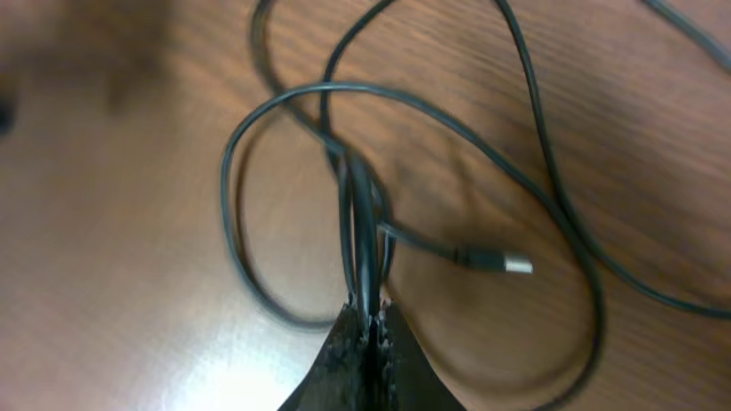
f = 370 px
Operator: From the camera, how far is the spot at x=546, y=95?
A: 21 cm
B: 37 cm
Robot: A
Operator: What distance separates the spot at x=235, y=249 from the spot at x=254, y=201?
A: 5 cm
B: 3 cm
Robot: B
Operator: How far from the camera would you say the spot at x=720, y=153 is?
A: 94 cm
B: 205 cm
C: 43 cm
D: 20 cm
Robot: D
